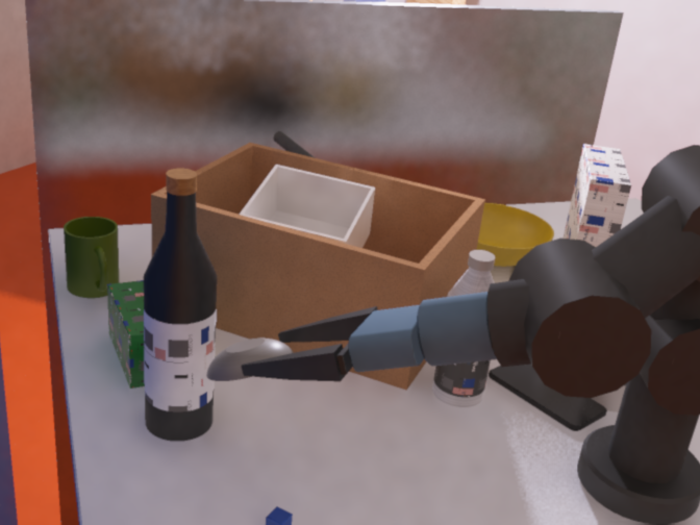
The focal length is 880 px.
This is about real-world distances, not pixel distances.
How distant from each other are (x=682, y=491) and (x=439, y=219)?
20.16 inches

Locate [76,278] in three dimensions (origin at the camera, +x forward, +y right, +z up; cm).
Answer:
(122.1, -37.8, -2.2)

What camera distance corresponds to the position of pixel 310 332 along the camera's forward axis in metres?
0.923

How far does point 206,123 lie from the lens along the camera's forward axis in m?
1.621

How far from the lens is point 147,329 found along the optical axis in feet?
3.040

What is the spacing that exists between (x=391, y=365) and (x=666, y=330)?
0.894ft

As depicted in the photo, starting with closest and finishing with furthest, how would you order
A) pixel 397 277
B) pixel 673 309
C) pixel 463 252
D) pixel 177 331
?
pixel 673 309 → pixel 177 331 → pixel 397 277 → pixel 463 252

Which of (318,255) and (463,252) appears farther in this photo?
(463,252)

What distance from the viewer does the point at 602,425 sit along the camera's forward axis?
3.528 ft

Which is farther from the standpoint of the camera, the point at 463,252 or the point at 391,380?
the point at 463,252

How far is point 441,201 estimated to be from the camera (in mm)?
1261

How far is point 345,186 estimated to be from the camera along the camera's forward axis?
122.6cm

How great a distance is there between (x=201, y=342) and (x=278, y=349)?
95 millimetres

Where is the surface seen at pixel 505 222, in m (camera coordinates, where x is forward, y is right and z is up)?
(1.537, 0.272, 0.070)

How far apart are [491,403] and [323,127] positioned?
2.565ft

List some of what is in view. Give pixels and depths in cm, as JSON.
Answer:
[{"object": "mug", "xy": [91, 255], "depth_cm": 120.3}, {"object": "bottle", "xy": [179, 321], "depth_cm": 90.5}, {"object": "bowl", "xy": [244, 355], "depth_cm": 87.1}, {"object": "phone", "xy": [547, 398], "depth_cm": 110.2}]

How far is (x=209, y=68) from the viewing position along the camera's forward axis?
157.7 cm

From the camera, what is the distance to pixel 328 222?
127.1cm
